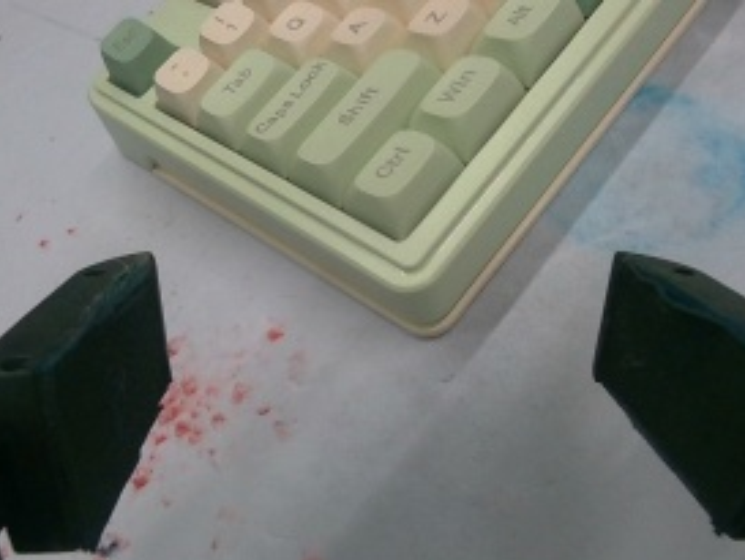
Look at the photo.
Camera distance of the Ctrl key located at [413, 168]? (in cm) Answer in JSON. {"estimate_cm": 12.5}
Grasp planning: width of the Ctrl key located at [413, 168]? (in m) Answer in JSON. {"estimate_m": 0.022}
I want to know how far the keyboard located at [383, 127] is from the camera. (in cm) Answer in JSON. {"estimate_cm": 13.5}
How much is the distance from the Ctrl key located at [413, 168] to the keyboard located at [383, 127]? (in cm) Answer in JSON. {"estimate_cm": 1.7}
